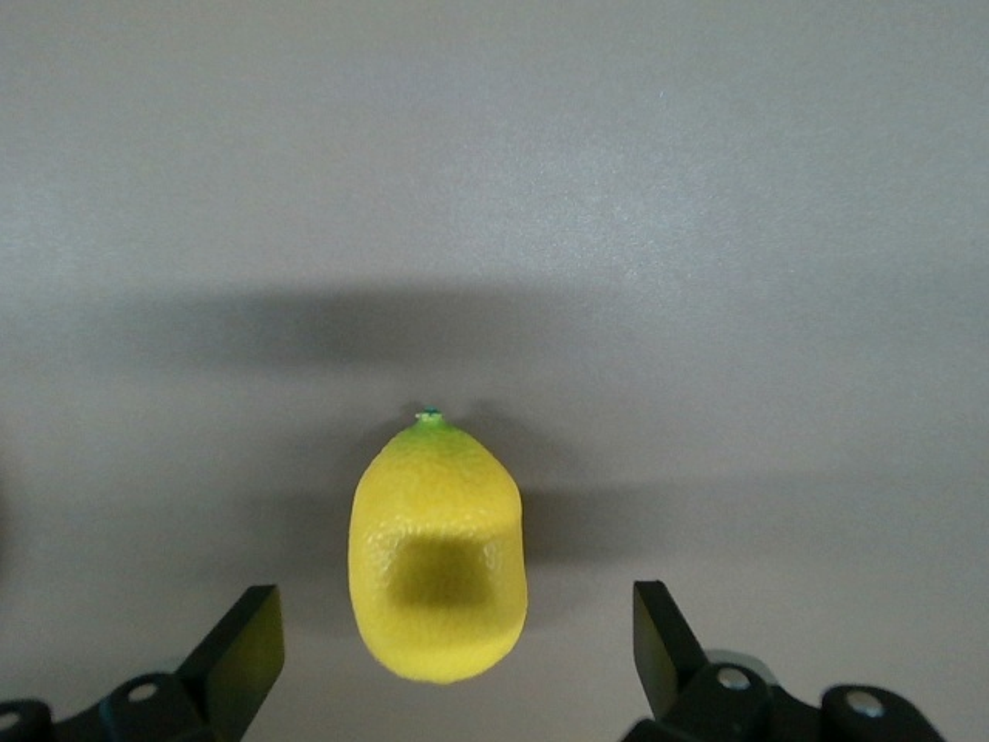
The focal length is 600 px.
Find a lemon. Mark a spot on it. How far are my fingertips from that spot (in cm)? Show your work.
Where the fingertips would meet: at (458, 591), depth ~ 16.4 cm
Lemon: at (435, 560), depth ~ 17.7 cm
Ahead = object depth - fingertip depth = 17.7 - 16.4 = 1.3 cm
Right of the fingertips ~ -0.8 cm
Down from the fingertips ~ -0.4 cm
Straight-line distance = sqrt(ahead**2 + right**2 + down**2) = sqrt(1.3**2 + (-0.8)**2 + (-0.4)**2) = 1.6 cm
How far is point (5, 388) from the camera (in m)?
0.228
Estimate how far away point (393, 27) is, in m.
0.204
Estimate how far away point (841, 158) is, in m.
0.210
